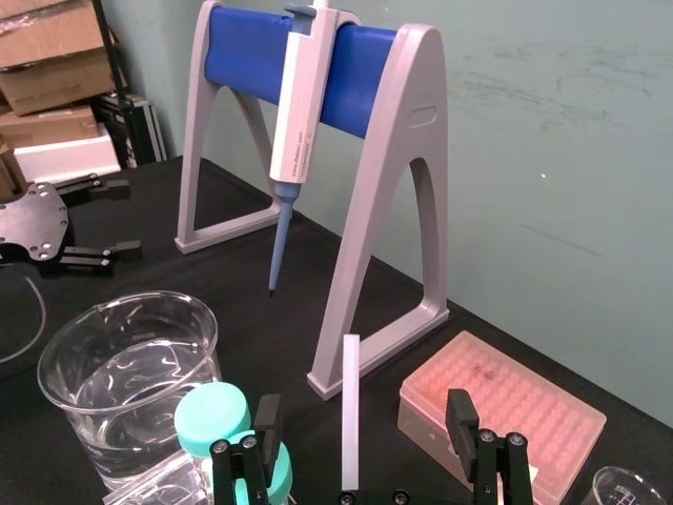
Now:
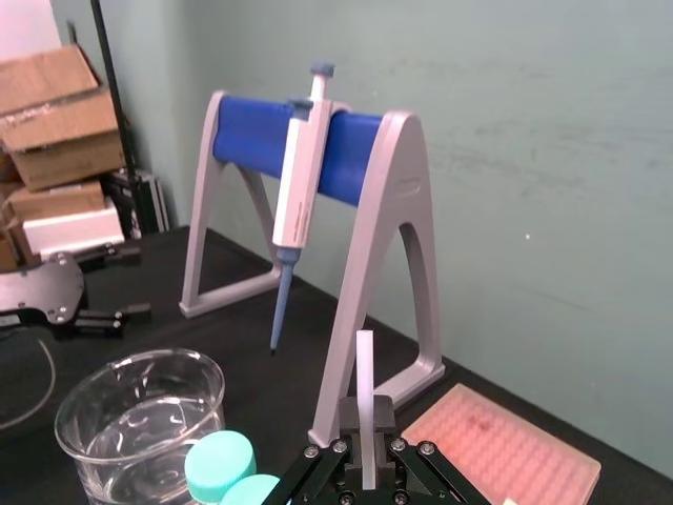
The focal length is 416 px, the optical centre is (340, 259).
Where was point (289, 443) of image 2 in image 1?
[288, 386]
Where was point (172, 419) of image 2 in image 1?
[165, 361]
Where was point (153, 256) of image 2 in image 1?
[142, 188]
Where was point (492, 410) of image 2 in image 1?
[497, 359]
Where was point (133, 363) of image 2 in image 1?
[120, 305]
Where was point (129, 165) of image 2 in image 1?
[119, 88]
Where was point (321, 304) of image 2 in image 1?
[323, 242]
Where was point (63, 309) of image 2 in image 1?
[47, 246]
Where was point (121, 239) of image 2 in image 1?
[117, 169]
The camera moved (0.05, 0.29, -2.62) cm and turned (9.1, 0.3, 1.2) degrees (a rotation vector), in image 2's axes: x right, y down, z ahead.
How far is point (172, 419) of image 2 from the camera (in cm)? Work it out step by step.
Match in image 1: (165, 361)
Lens distortion: small
With the camera's turn undone = (165, 361) rotated by (-9.1, -0.3, -1.2) degrees = (156, 439)
Parallax in y = 439 - 419 = 20 px
Pixels from centre = 439 - 259 = 180 px
Depth = (focal length * move down - pixels from centre * move ahead) / parallax = (416 * 0.29 - 180 * (-2.62)) / 20 = (120.64 - (-471.6)) / 20 = 592.24 / 20 = 29.6 cm
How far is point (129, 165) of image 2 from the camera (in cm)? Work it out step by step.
Match in image 1: (119, 88)
Lens distortion: small
With the camera's turn undone = (119, 88) rotated by (-9.1, -0.3, -1.2) degrees = (124, 165)
Parallax in x = 124 - 129 = -5 px, too small to triangulate
Depth: about 109.6 cm
